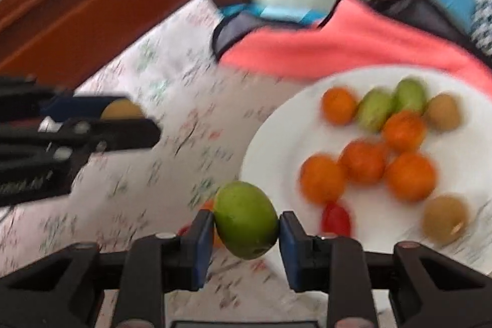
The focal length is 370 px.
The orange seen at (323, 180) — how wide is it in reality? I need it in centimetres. 3.2 cm.
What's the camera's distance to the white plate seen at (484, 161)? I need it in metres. 0.215 m.
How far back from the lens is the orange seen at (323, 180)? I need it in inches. 8.8 in.
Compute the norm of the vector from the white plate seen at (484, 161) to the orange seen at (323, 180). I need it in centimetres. 11.6 cm.
